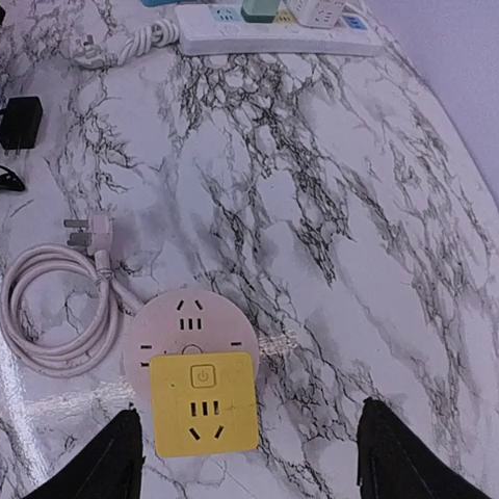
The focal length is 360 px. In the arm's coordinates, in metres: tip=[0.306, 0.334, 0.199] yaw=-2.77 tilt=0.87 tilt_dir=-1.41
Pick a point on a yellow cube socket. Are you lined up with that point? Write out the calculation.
Yellow cube socket: pixel (203, 394)
Where the gripper would land if lowered straight down: (201, 409)
Error right in the image ≈ 0.001 m
Error up in the image ≈ 0.008 m
Image right, in the arm's axes = (cos(yaw), sin(yaw)) = (cos(-2.77), sin(-2.77)) = (-0.932, -0.363)
Image up, in the arm's axes = (-sin(yaw), cos(yaw)) = (0.363, -0.932)
Move = error right × image right + error up × image up = 0.001 × (-0.932, -0.363) + 0.008 × (0.363, -0.932) = (0.002, -0.008) m
Target = tip + move = (0.306, 0.334) + (0.002, -0.008) = (0.308, 0.326) m
Distance to move = √(0.002² + (-0.008)²) = 0.008 m
Lined up (within 0.02 m)? 0.008 < 0.02, so yes
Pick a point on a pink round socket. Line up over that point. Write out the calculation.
Pink round socket: pixel (184, 321)
Where the gripper would land if lowered straight down: (201, 409)
Error right in the image ≈ -0.006 m
Error up in the image ≈ 0.060 m
Image right, in the arm's axes = (cos(yaw), sin(yaw)) = (cos(-2.77), sin(-2.77)) = (-0.932, -0.363)
Image up, in the arm's axes = (-sin(yaw), cos(yaw)) = (0.363, -0.932)
Move = error right × image right + error up × image up = -0.006 × (-0.932, -0.363) + 0.060 × (0.363, -0.932) = (0.027, -0.054) m
Target = tip + move = (0.306, 0.334) + (0.027, -0.054) = (0.333, 0.280) m
Distance to move = √(0.027² + (-0.054)²) = 0.060 m
Already lined up (within 0.02 m)? 0.060 ≥ 0.02, so no
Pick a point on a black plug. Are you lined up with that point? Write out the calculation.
Black plug: pixel (23, 113)
Where the gripper would land if lowered straight down: (201, 409)
Error right in the image ≈ -0.179 m
Error up in the image ≈ 0.244 m
Image right, in the arm's axes = (cos(yaw), sin(yaw)) = (cos(-2.77), sin(-2.77)) = (-0.932, -0.363)
Image up, in the arm's axes = (-sin(yaw), cos(yaw)) = (0.363, -0.932)
Move = error right × image right + error up × image up = -0.179 × (-0.932, -0.363) + 0.244 × (0.363, -0.932) = (0.255, -0.162) m
Target = tip + move = (0.306, 0.334) + (0.255, -0.162) = (0.561, 0.172) m
Distance to move = √(0.255² + (-0.162)²) = 0.302 m
Lined up (within 0.02 m)? 0.302 ≥ 0.02, so no
